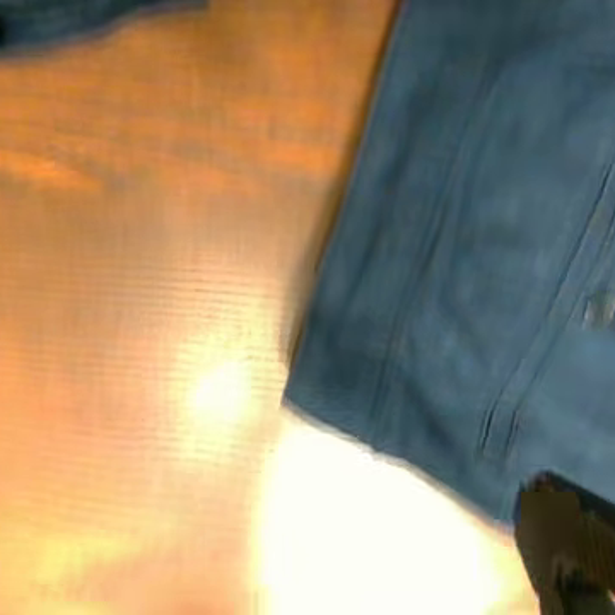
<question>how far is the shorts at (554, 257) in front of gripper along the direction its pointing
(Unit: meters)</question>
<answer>0.144 m from the fingertips.</answer>
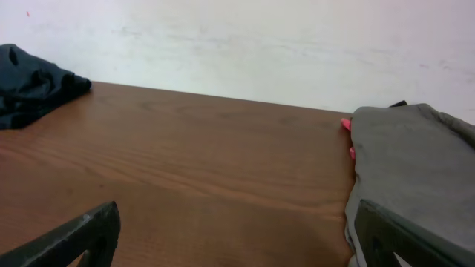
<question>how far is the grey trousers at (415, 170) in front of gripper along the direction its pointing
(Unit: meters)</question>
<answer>0.229 m from the fingertips.</answer>
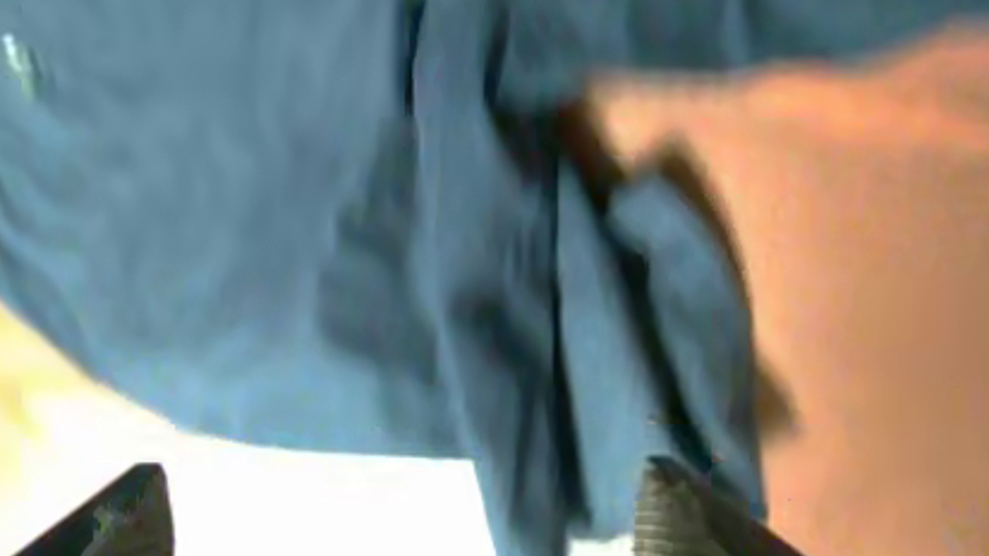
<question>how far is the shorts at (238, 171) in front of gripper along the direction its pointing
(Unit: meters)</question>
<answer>0.233 m from the fingertips.</answer>
